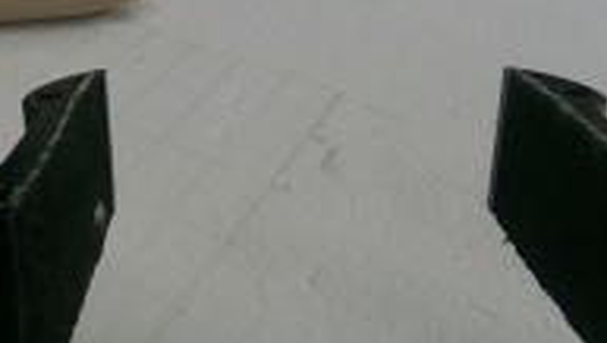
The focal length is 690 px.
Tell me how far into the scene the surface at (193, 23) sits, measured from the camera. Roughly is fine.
approx. 10 inches
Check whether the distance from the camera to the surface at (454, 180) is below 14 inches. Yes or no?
yes
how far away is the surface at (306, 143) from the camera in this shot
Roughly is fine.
approx. 8 inches
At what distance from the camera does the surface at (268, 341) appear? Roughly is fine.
approx. 6 inches
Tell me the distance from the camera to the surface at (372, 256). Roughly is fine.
approx. 7 inches
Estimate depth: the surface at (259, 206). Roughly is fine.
approx. 8 inches
